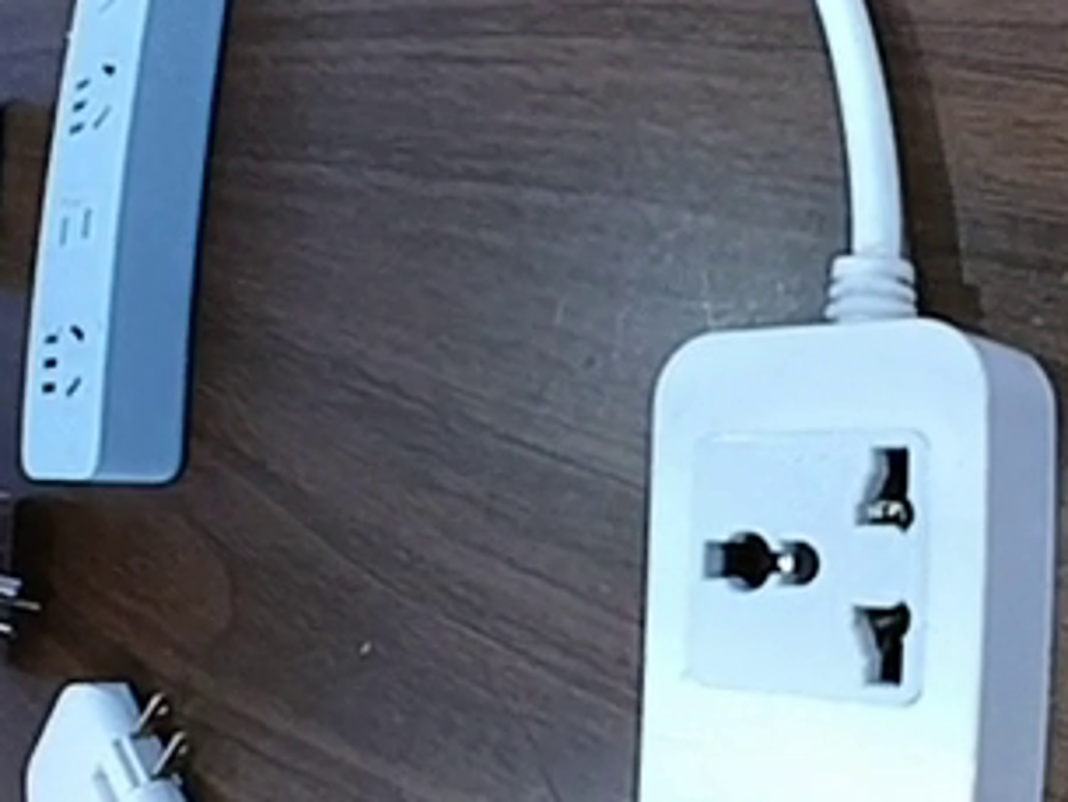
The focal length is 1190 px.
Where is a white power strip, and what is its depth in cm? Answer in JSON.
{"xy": [835, 775], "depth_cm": 13.8}
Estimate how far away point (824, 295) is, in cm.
18.6
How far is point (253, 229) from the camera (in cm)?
28.1
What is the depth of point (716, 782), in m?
0.15
